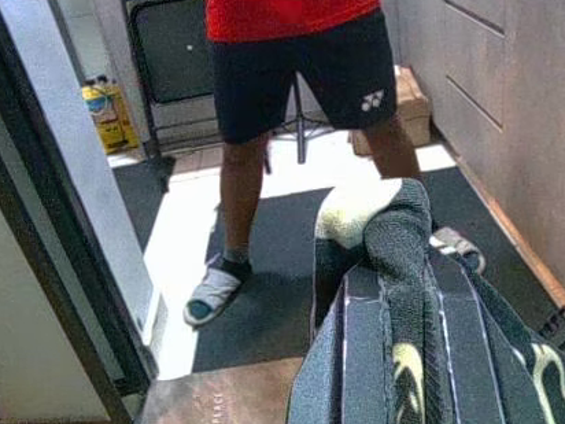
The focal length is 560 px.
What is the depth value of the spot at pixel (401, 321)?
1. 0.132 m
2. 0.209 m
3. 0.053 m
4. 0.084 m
4
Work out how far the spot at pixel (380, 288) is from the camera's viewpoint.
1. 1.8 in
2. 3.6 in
2
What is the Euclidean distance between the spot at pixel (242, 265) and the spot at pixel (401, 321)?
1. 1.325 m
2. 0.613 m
1
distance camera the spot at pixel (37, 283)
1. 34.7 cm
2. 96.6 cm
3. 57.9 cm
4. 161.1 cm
2
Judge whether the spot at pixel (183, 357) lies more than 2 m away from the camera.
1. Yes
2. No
2
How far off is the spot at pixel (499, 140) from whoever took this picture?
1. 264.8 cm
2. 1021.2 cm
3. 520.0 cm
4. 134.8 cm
4
